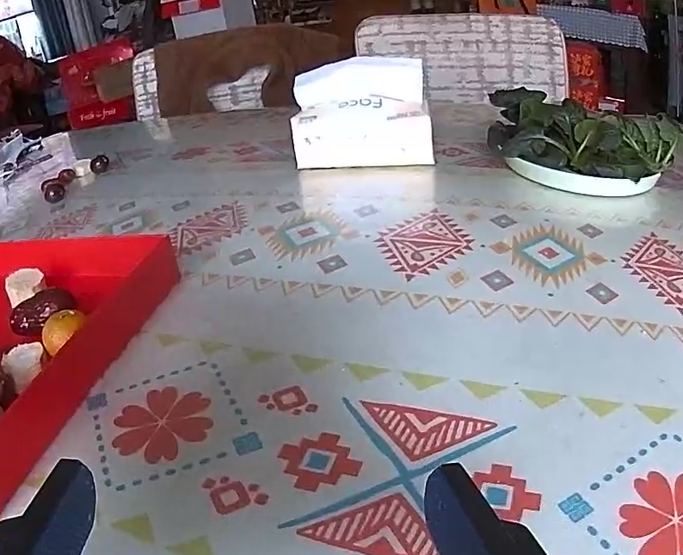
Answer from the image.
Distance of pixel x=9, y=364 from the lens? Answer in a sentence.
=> Its depth is about 26.9 centimetres.
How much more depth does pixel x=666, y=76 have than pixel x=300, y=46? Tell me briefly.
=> Around 225.4 centimetres, I think.
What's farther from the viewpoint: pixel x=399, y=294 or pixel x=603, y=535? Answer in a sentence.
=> I think pixel x=399, y=294.
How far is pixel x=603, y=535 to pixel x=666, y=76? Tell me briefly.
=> Just about 423.3 centimetres.
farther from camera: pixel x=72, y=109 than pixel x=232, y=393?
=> yes
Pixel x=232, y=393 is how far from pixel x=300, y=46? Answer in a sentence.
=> I get 90.1 centimetres.
